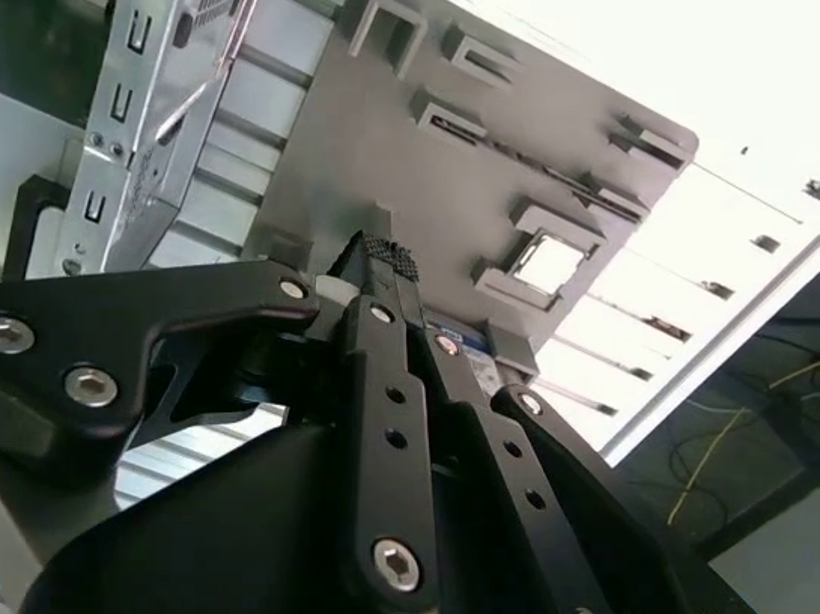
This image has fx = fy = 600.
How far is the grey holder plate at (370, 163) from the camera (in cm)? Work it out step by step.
True size ~ 21.6 cm
Opposite edges: (304, 106), (624, 243)
Apparent size = sqrt((624 - 304)**2 + (243 - 106)**2) = 348 px
Distance from the camera = focal length * true size / apparent size = 600 * 21.6 / 348 = 37.2 cm
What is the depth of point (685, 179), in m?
0.361
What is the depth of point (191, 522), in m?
0.068
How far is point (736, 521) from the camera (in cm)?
172.1
